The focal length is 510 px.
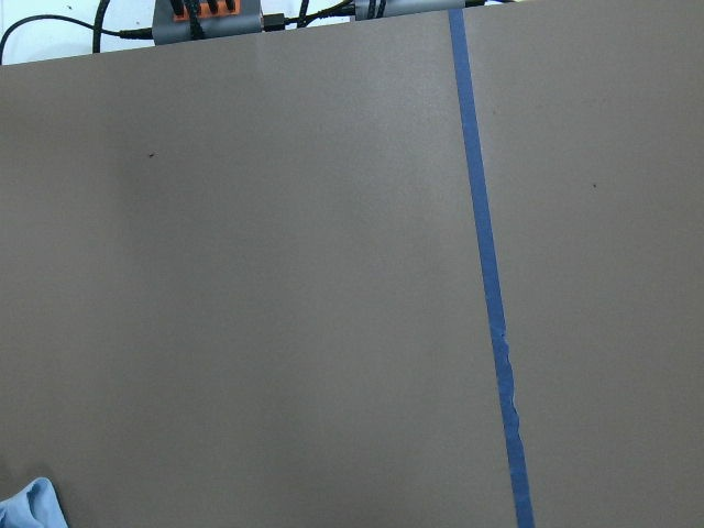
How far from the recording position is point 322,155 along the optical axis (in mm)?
343

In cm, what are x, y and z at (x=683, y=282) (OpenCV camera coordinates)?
(21.1, 1.3, 32.4)

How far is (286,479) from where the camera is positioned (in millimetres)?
313

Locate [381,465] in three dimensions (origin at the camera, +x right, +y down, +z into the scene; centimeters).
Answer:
(1.7, 12.5, 31.2)

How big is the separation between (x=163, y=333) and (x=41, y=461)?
108 millimetres

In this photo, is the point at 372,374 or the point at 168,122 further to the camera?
the point at 168,122

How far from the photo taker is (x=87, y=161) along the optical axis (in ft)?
1.137

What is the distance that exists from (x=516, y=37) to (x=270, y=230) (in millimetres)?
216

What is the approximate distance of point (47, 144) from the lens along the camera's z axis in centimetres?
34.9

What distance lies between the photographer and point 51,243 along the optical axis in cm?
33.9

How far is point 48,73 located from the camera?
357mm

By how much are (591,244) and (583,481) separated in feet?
0.480

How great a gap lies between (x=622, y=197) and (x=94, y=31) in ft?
1.274

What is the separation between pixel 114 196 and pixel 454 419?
0.266 metres

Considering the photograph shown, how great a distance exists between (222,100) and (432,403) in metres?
0.246

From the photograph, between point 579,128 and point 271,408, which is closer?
point 271,408

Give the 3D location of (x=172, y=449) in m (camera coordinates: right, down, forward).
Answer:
(-0.113, 0.117, 0.317)

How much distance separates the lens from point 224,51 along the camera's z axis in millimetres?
356

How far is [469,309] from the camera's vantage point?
0.325 metres

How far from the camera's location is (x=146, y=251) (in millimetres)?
336
